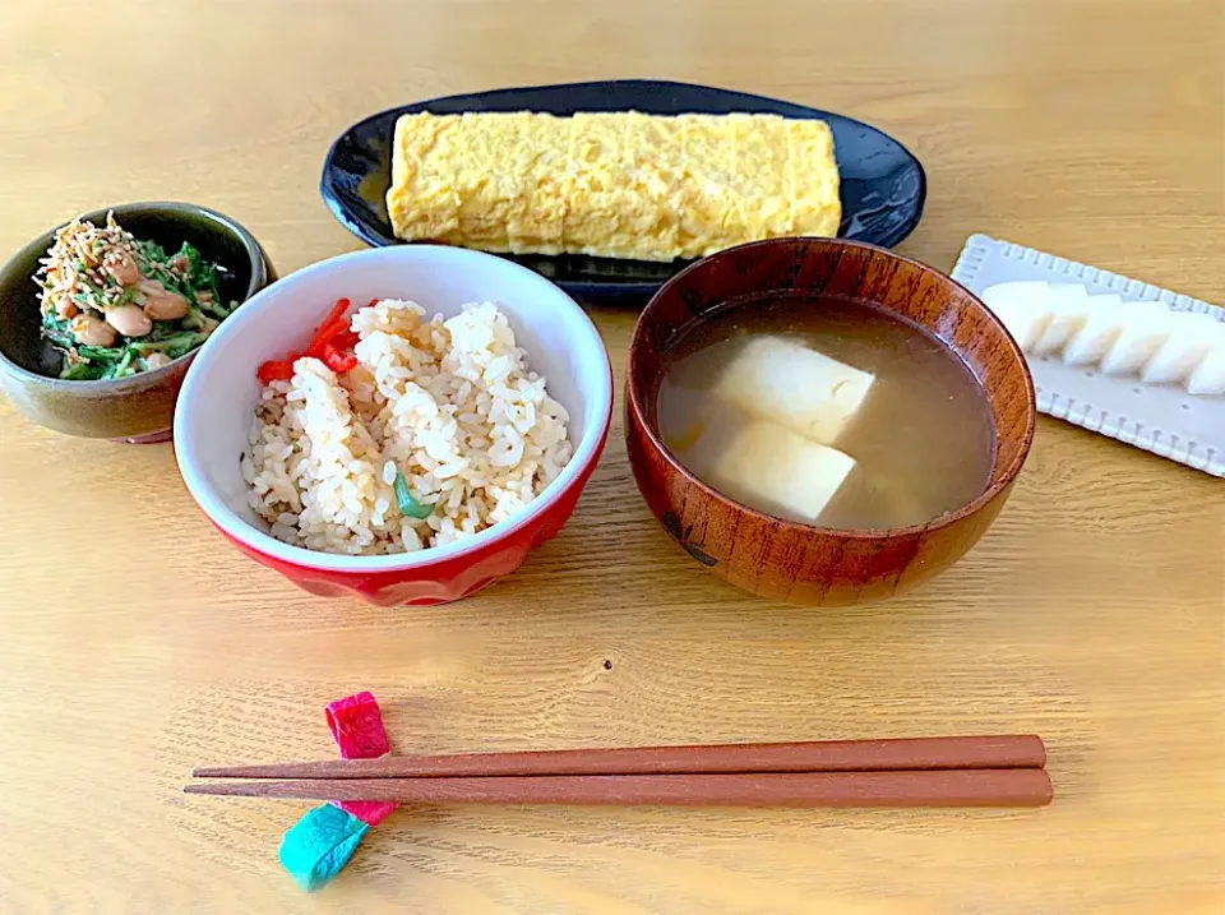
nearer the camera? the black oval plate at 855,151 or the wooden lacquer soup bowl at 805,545 The wooden lacquer soup bowl
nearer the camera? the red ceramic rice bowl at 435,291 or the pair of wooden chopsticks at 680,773 The pair of wooden chopsticks
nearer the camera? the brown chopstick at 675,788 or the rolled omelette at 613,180 The brown chopstick
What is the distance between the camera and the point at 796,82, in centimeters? 64.6cm
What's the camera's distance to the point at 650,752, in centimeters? 42.3cm
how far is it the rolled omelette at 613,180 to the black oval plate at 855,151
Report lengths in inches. 3.8in
